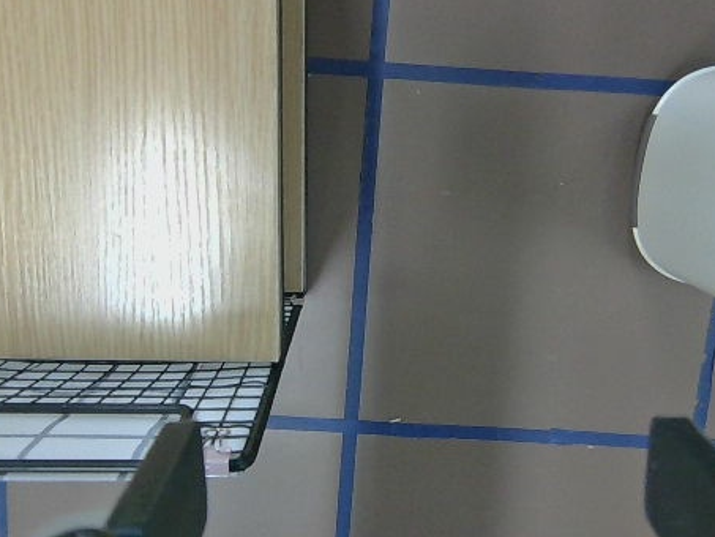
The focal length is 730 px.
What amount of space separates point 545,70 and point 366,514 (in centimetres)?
31.6

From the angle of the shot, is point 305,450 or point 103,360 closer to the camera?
point 103,360

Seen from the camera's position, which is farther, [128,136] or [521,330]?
[521,330]

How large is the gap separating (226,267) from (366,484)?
19.8 centimetres

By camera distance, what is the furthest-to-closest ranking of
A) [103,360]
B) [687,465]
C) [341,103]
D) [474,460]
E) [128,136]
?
[474,460], [341,103], [103,360], [128,136], [687,465]

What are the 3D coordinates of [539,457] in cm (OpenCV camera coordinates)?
(12.3, 12.8, 49.5)

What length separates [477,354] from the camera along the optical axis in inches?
19.09

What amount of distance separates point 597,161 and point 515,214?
0.204 feet

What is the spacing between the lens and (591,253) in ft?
1.562

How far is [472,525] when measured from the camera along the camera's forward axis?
19.74 inches

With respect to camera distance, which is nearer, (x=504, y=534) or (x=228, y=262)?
(x=228, y=262)

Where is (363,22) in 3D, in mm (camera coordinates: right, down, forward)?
(4, -153, 454)

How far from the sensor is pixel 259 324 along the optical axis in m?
0.399

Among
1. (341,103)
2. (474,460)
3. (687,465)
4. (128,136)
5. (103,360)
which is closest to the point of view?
(687,465)

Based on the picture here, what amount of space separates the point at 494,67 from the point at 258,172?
17.7 centimetres

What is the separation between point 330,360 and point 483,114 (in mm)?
188

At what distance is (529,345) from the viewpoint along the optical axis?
1.589 ft

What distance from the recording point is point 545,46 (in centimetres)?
45.9

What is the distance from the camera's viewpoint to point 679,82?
45.0cm

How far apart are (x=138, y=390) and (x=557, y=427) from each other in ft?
0.912

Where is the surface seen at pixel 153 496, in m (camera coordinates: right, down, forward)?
(-0.033, 0.037, 0.118)

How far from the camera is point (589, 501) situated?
499mm

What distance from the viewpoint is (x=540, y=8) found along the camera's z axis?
455 mm
